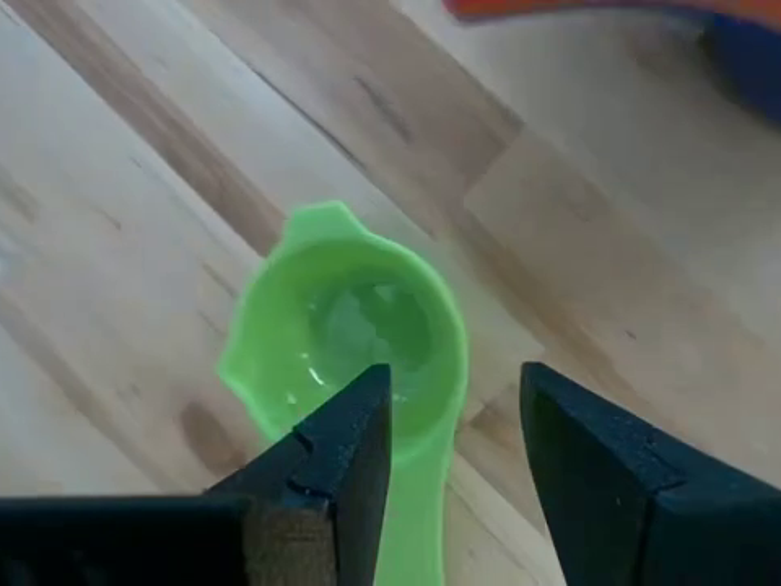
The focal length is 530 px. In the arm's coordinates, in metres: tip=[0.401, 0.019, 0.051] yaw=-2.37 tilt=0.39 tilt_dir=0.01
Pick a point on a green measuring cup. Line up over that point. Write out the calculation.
Green measuring cup: pixel (345, 308)
Where the gripper would land: (500, 337)
Gap right in the picture ≈ -0.046 m
Gap up in the picture ≈ 0.009 m
Picture right, in the arm's axes = (cos(yaw), sin(yaw)) = (cos(-2.37), sin(-2.37)) = (-0.717, -0.697)
Picture up, in the arm's axes = (-sin(yaw), cos(yaw)) = (0.697, -0.717)
Move = gap right × picture right + gap up × picture up = -0.046 × (-0.717, -0.697) + 0.009 × (0.697, -0.717) = (0.039, 0.026) m
Goal = tip + move = (0.401, 0.019) + (0.039, 0.026) = (0.440, 0.045) m
Length of the move = √(0.039² + 0.026²) = 0.047 m
Lined up before the move (within 0.02 m)? 0.047 ≥ 0.02, so no
